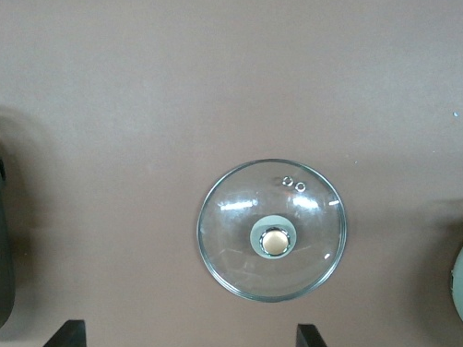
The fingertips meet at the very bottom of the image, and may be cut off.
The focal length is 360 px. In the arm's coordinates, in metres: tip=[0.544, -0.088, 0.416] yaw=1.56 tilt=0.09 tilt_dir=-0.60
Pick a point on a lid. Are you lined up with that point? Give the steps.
Lid: at (271, 227)
Going straight down, the gripper lands at: (221, 203)
Error right in the picture ≈ 0.076 m
Error up in the picture ≈ -0.030 m
Picture right, in the arm's axes = (cos(yaw), sin(yaw)) = (cos(1.56), sin(1.56)) = (0.011, 1.000)
Picture up, in the arm's axes = (-sin(yaw), cos(yaw)) = (-1.000, 0.011)
Move = error right × picture right + error up × picture up = 0.076 × (0.011, 1.000) + (-0.030) × (-1.000, 0.011) = (0.031, 0.076) m
New position = tip + move = (0.544, -0.088) + (0.031, 0.076) = (0.575, -0.012) m
Length of the move = √(0.031² + 0.076²) = 0.082 m
Lined up (within 0.02 m)? 0.082 ≥ 0.02, so no
